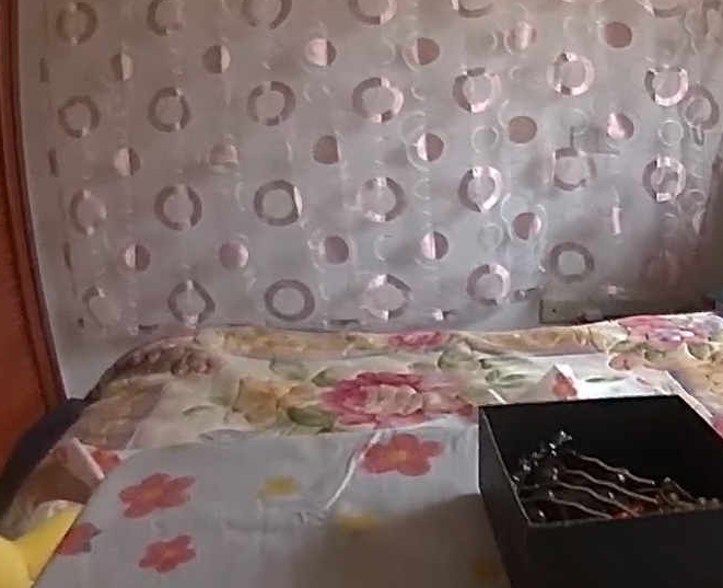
pixel (88,106) distance from lens: 206 cm
pixel (594,217) / pixel (96,469) distance: 178 cm
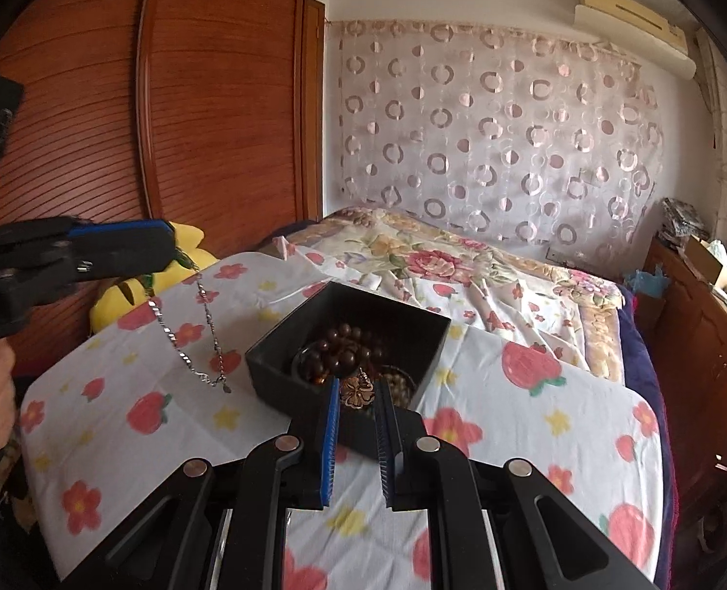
pixel (269,335) distance from lens: 24 cm
pixel (378,266) / pixel (403,222) distance: 42 cm
